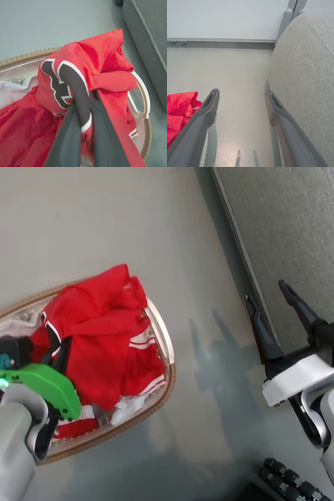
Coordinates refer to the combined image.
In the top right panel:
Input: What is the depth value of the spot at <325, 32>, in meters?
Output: around 0.231 meters
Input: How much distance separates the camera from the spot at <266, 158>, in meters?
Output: around 0.382 meters
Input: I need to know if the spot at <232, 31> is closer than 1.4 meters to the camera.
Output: yes
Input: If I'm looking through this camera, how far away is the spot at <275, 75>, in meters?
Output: around 0.358 meters
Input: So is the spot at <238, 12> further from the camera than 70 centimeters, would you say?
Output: no
